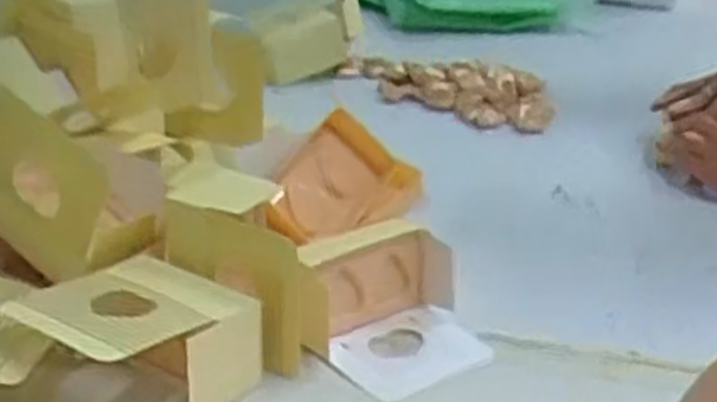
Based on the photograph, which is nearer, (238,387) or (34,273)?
(238,387)

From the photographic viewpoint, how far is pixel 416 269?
0.683 meters

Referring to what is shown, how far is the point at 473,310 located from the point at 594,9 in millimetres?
1098

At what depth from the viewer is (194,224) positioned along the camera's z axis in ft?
2.027

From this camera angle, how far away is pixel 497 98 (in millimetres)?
1155

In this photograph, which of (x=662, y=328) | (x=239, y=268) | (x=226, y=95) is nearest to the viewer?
(x=239, y=268)

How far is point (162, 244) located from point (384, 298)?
5.92 inches

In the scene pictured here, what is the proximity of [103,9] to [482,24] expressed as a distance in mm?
854

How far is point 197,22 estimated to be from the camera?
0.776 meters

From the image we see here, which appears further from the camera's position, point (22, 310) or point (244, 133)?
point (244, 133)

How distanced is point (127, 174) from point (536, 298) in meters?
0.306

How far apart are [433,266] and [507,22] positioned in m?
0.939

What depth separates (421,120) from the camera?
3.667 ft

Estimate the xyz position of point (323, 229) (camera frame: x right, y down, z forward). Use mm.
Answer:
(-24, 21, 712)

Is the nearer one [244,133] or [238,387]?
[238,387]

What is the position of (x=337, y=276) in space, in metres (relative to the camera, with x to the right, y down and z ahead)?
(-0.013, 0.050, 0.645)

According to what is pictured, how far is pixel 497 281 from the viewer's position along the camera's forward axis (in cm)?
75.6

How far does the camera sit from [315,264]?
2.067 feet

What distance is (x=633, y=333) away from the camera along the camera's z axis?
0.692 meters

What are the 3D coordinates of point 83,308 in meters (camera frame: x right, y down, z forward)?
(-0.151, 0.060, 0.560)

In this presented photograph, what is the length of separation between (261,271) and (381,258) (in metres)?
0.085

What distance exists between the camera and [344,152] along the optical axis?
2.358 feet

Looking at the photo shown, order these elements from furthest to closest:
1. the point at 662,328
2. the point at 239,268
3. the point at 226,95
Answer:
the point at 226,95, the point at 662,328, the point at 239,268
